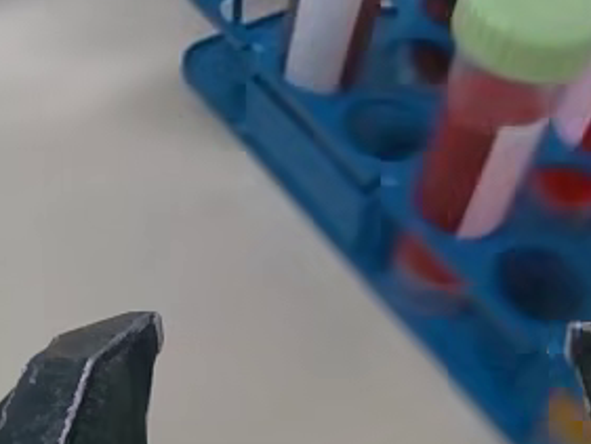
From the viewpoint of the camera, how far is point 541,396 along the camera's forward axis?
0.239 meters

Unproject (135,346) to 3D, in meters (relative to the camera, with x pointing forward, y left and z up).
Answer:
(0.089, 0.017, -0.013)

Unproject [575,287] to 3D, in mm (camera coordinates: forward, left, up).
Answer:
(241, -82, -19)

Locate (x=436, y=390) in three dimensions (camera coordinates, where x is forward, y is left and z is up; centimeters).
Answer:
(26.4, -4.5, -5.4)

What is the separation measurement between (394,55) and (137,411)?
0.227m

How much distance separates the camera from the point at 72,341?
0.274 ft

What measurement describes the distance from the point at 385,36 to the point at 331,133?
5.4 cm

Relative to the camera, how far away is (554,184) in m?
0.259

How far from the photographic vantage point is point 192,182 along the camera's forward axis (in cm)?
30.5

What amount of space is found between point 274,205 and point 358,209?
0.149 feet

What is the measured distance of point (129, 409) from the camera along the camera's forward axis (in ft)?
0.279

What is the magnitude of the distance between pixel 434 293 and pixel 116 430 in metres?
0.190

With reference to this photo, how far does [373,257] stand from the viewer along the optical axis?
27.5cm

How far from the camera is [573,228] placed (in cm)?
25.1

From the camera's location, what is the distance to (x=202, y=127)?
1.052 ft

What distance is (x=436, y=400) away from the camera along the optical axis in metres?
0.262

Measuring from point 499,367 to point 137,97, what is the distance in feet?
0.559
